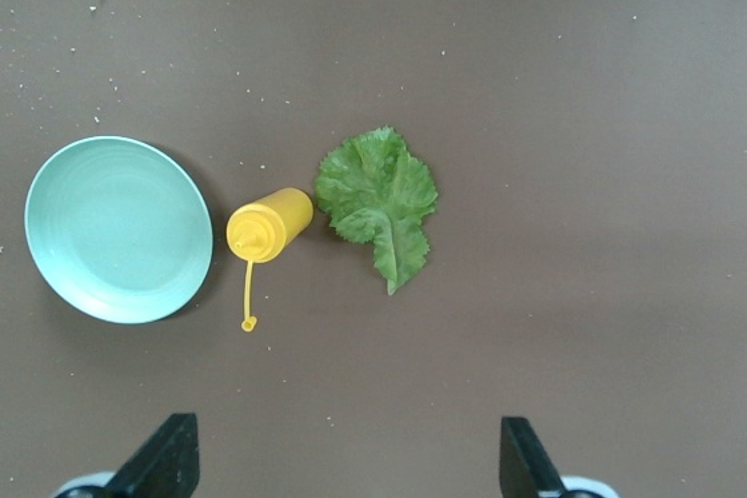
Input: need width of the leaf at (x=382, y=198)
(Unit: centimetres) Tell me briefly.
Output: The estimated width of the leaf at (x=382, y=198) is 14.4 cm.
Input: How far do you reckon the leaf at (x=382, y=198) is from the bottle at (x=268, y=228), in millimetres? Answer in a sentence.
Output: The actual distance between the leaf at (x=382, y=198) and the bottle at (x=268, y=228) is close to 163 mm.
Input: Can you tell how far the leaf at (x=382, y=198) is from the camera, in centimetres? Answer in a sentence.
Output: The leaf at (x=382, y=198) has a depth from the camera of 53.2 cm.
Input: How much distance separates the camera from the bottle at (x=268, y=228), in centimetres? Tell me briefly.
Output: The bottle at (x=268, y=228) is at a depth of 39.8 cm.
